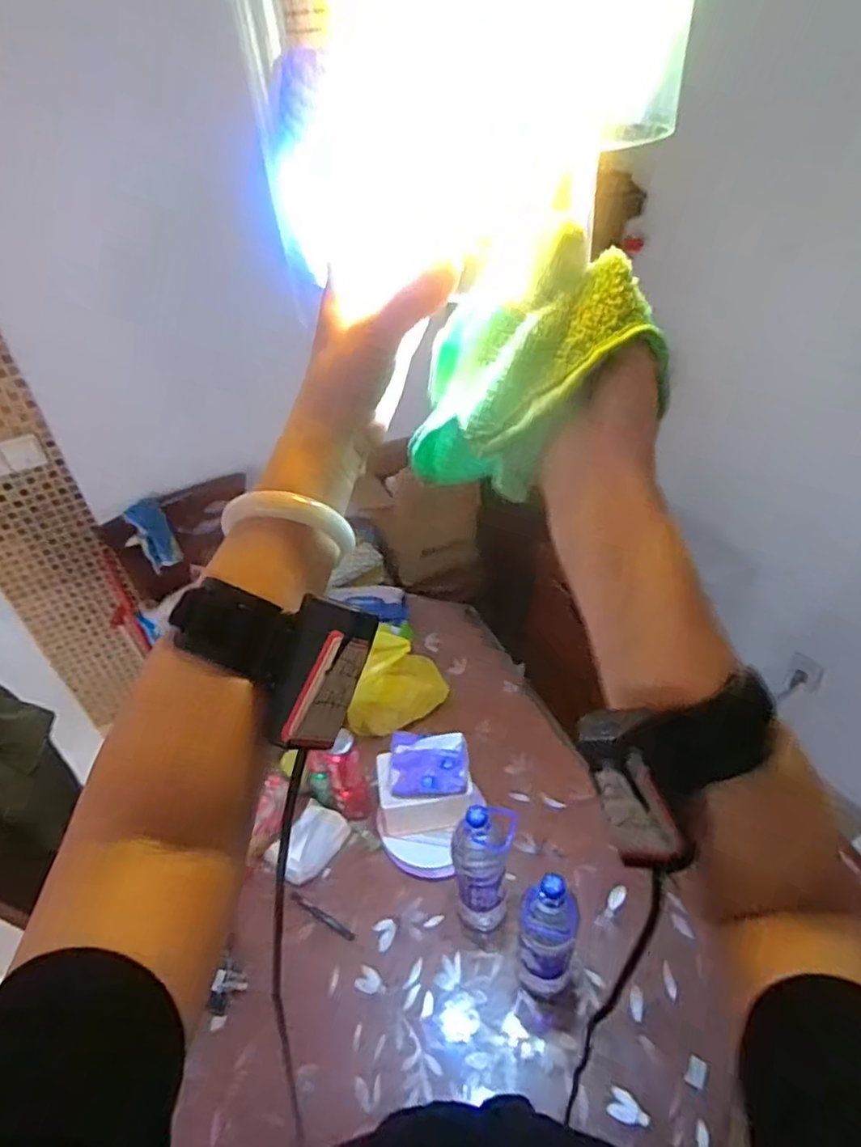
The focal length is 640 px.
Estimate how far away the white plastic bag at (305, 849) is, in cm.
119.7
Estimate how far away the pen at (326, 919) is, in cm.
114.4
